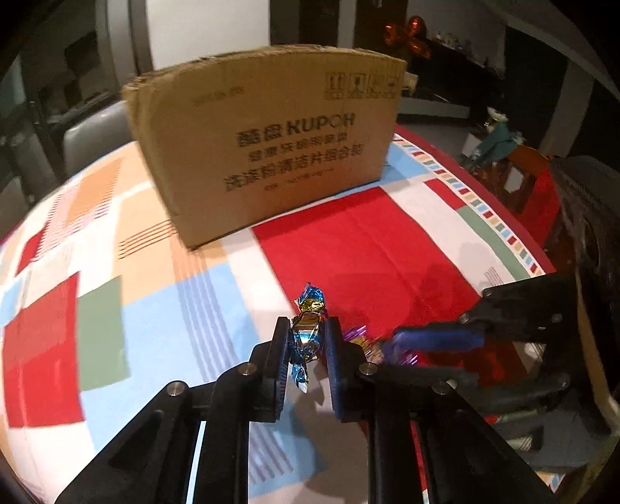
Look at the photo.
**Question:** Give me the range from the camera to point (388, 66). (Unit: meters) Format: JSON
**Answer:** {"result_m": 0.143}

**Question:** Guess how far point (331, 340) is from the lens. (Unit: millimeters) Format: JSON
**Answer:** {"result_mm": 98}

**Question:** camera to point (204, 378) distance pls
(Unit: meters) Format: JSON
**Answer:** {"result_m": 0.141}

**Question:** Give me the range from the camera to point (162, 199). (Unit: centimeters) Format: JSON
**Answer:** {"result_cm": 14.8}

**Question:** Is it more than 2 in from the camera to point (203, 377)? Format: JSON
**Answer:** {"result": true}

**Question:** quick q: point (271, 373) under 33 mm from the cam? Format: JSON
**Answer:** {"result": false}

